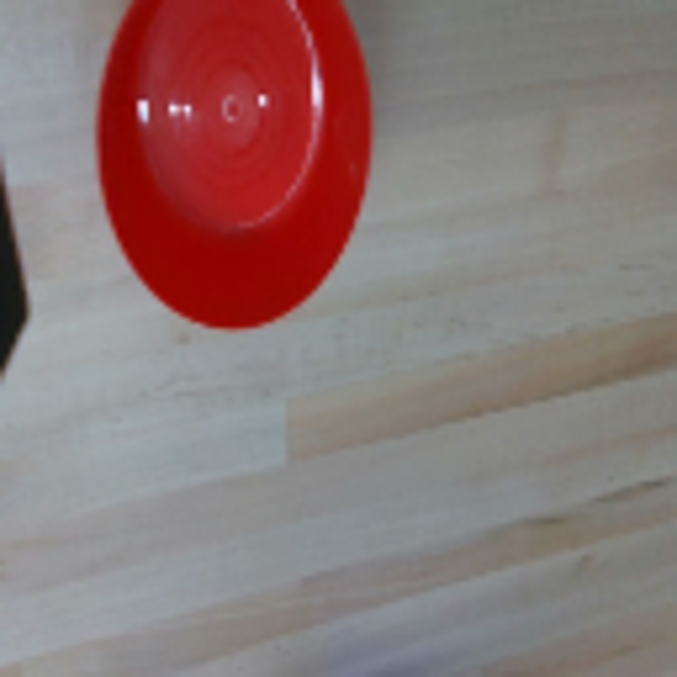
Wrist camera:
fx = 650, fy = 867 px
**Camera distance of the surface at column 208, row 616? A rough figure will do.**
About 17 inches.

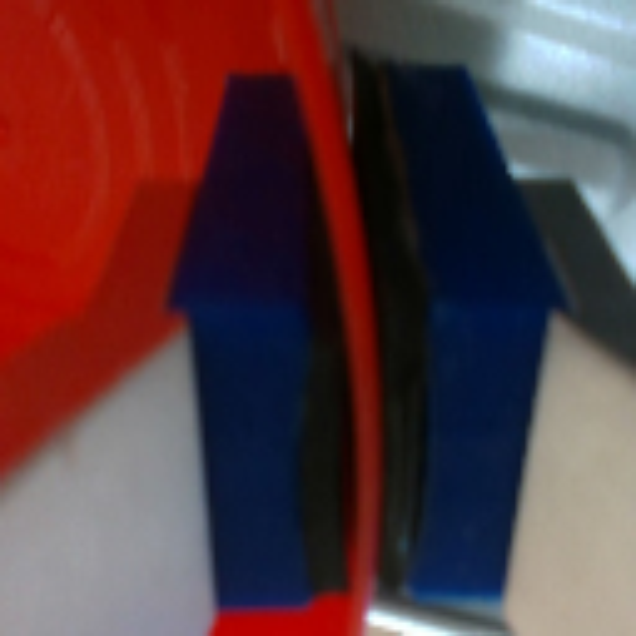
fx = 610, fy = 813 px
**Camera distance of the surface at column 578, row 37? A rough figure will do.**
About 8 inches.

